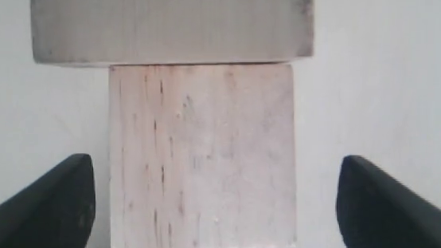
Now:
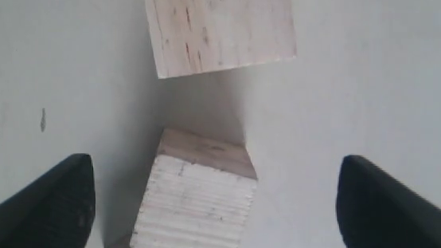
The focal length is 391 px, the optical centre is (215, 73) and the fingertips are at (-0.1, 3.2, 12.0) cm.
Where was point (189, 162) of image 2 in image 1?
out of view
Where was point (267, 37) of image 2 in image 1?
[262, 217]
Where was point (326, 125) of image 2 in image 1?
out of view
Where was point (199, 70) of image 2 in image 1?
out of view
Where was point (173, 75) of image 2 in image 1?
out of view
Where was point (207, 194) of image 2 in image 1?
out of view
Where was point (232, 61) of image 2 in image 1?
[211, 241]
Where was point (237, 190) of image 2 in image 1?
out of view
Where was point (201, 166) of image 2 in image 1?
out of view
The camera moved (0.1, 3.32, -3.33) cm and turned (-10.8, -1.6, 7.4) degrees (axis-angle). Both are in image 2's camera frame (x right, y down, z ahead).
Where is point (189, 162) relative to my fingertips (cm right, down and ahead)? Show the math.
Match in image 1: out of view, so can't triangulate
Depth by eye: about 18.2 cm
Right of the camera = (x - centre x) * depth / focal length = (189 - 215) * 18.2 / 391 = -1.2 cm
Down from the camera = (y - centre y) * depth / focal length = (162 - 73) * 18.2 / 391 = 4.1 cm
From the fingertips = (right, down, depth) - fingertips = (-1.2, 4.1, 18.2) - (-0.1, 3.2, 12.0) = (-1.1, 0.9, 6.2) cm
Between the fingers? no
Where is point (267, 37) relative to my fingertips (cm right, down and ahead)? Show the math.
Match in image 1: (262, 217)
Lens distortion: small
Corrected for the turn = (262, 217) rotated by (10.8, 1.6, -7.4) degrees = (283, 131)
Shift in y = 131 - 37 = 94 px
Pixels from centre = 131 - 73 = 58 px
Depth = (focal length * move down - pixels from centre * move ahead) / shift = (391 * 3.32 - 58 * (-3.33)) / 94 = (1298.12 - (-193.14)) / 94 = 1491.26 / 94 = 15.9 cm
Right of the camera = (x - centre x) * depth / focal length = (267 - 215) * 15.9 / 391 = 2.1 cm
Down from the camera = (y - centre y) * depth / focal length = (37 - 73) * 15.9 / 391 = -1.5 cm
From the fingertips = (right, down, depth) - fingertips = (2.1, -1.5, 15.9) - (-0.1, 3.2, 12.0) = (2.2, -4.7, 3.9) cm
Between the fingers? no
